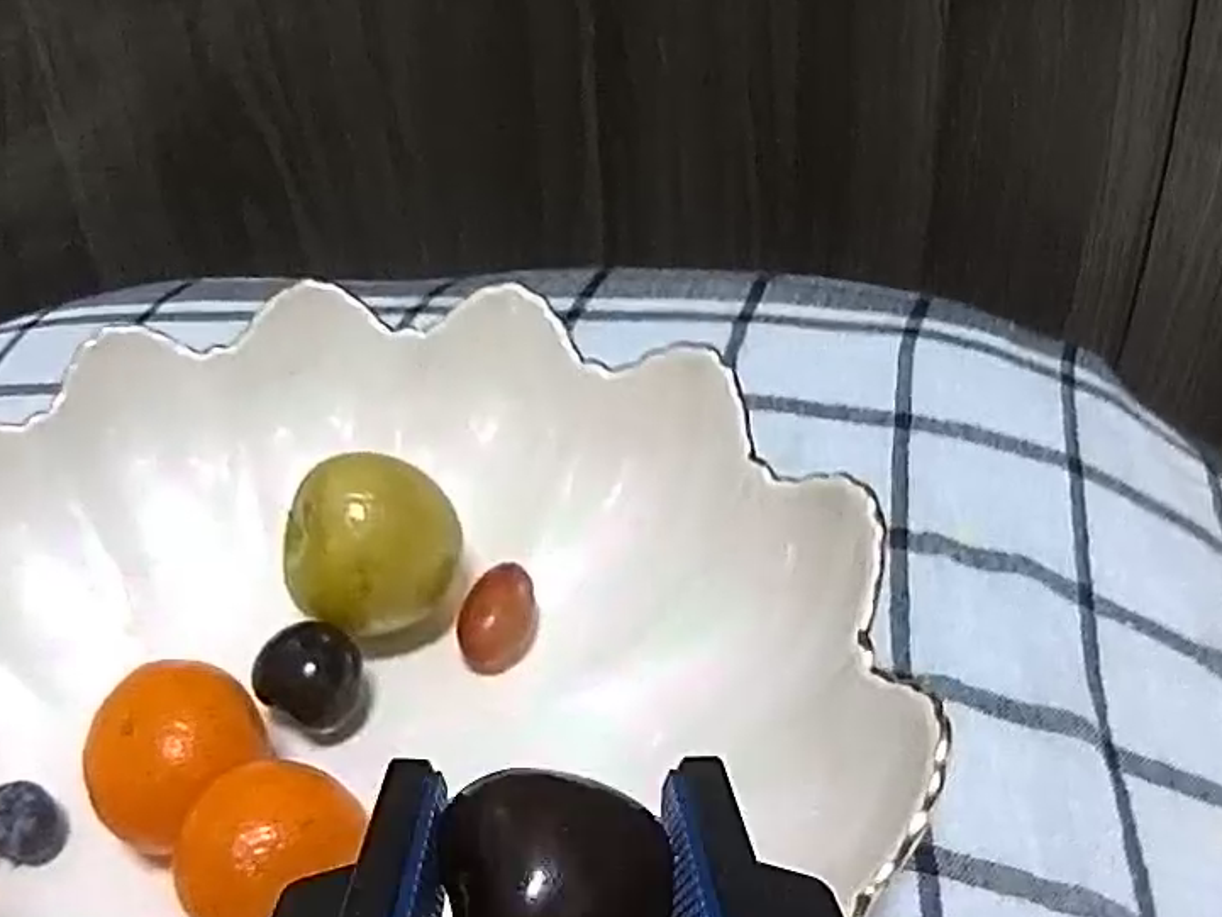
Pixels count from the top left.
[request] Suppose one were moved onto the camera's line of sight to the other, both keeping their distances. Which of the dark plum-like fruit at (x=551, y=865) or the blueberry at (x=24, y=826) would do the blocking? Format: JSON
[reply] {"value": "the dark plum-like fruit"}
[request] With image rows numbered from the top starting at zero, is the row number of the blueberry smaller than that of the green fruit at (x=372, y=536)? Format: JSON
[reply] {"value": "no"}
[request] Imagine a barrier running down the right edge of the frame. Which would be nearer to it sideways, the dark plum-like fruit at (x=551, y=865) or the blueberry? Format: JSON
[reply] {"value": "the dark plum-like fruit"}
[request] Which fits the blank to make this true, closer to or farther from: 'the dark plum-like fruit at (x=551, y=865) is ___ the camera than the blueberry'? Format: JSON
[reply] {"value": "closer to"}
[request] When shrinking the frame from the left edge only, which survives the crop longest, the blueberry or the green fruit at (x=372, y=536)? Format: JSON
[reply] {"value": "the green fruit"}
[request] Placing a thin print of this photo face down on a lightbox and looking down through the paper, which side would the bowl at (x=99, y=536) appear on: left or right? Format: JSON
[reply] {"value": "right"}
